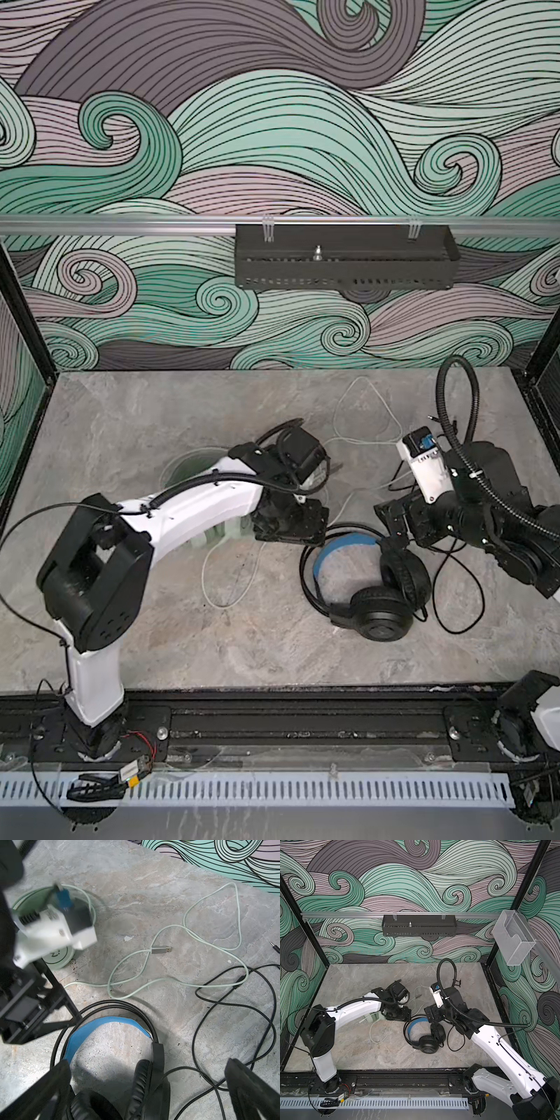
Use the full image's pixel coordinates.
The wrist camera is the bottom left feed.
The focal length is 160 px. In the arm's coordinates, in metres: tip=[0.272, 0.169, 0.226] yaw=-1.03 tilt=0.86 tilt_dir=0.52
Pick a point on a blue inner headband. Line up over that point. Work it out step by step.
Blue inner headband: at (108, 1019)
Where the gripper would land: (143, 1053)
Gap right in the picture ≈ -0.070 m
Gap up in the picture ≈ 0.058 m
Picture right, in the arm's axes = (cos(yaw), sin(yaw)) = (cos(-1.03), sin(-1.03)) = (0.515, -0.857)
Picture up, in the arm's axes = (-sin(yaw), cos(yaw)) = (0.857, 0.515)
Move = gap right · picture right + gap up · picture up = -0.070 · (0.515, -0.857) + 0.058 · (0.857, 0.515) = (0.014, 0.090) m
Target = tip + move = (0.272, 0.169) + (0.014, 0.090) = (0.286, 0.259) m
Length of the move = √(0.014² + 0.090²) = 0.091 m
Lined up already (within 0.02 m)? 0.091 ≥ 0.02, so no
